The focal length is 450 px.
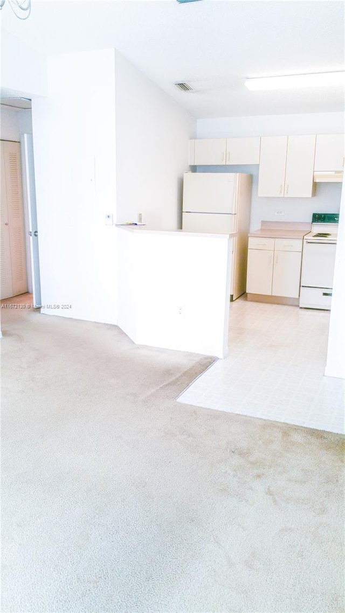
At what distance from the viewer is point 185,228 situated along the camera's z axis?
615 cm

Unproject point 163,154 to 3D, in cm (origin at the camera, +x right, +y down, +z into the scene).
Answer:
(-11, -185, 543)

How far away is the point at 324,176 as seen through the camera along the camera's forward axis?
220 inches

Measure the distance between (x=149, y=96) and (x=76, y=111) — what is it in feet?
2.98

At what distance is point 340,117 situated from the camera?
5.86 m

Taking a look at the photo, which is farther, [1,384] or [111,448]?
[1,384]

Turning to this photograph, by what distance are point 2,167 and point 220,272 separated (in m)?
3.23

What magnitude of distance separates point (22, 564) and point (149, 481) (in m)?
0.68

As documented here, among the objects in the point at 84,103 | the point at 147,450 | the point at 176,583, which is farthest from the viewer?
the point at 84,103

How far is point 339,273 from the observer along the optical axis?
3340 millimetres

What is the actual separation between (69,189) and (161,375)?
233 centimetres

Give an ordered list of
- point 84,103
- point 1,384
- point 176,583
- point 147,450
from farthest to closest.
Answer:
point 84,103
point 1,384
point 147,450
point 176,583

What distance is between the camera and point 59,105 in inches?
177

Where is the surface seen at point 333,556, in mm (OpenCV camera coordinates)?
(626, 972, 1739)

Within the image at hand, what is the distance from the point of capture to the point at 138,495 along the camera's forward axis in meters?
2.07

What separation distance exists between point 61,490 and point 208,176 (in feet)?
15.1

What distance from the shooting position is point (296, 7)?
304 cm

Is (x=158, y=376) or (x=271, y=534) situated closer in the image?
(x=271, y=534)

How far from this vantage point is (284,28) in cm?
339

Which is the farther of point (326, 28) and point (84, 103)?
point (84, 103)

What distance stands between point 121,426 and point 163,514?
782 mm

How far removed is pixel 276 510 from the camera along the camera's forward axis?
1984mm

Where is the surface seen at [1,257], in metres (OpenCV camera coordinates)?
(-2.09, -0.60, 5.48)
